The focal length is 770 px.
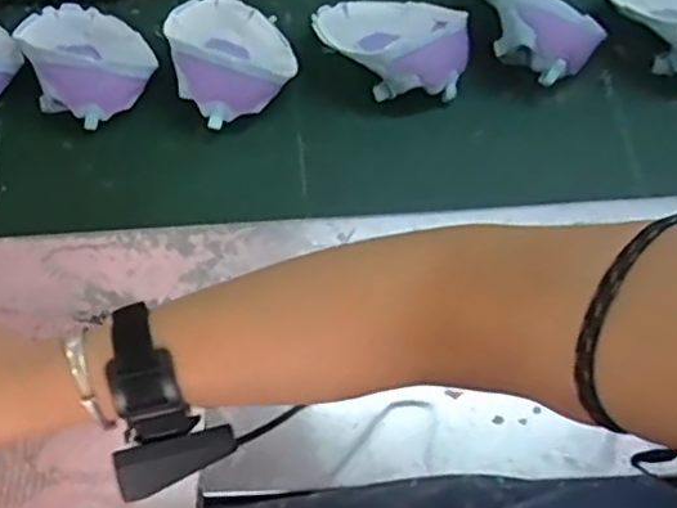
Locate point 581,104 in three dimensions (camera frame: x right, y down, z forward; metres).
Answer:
(0.239, -0.152, 0.868)

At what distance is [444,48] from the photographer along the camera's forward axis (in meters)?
0.80

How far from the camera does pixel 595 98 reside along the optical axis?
87.7cm

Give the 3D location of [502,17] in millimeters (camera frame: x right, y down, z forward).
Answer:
(156, -237, 834)

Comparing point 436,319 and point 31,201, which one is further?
point 31,201

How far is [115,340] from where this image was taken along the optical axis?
0.40m

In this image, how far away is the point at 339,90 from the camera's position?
81.3 centimetres

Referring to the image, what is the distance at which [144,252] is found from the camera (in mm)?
689

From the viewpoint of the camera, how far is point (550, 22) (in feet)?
2.67

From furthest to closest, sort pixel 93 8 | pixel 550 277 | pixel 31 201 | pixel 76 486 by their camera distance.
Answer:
pixel 93 8
pixel 31 201
pixel 76 486
pixel 550 277

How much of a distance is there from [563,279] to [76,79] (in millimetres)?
551

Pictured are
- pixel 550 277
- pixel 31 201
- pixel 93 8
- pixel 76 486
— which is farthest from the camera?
pixel 93 8

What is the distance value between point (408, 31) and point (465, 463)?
0.45 m

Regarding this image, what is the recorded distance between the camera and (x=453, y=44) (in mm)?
808

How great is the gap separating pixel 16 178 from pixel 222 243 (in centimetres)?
22.9

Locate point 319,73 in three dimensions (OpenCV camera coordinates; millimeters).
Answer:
(-23, -183, 805)

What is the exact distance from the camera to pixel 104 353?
0.40 metres

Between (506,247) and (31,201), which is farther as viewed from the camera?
(31,201)

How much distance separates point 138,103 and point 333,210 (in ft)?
0.76

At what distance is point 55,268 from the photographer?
0.67 m

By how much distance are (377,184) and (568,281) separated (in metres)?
0.47

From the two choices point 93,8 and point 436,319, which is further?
point 93,8

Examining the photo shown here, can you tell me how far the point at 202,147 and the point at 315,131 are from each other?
11.7 centimetres
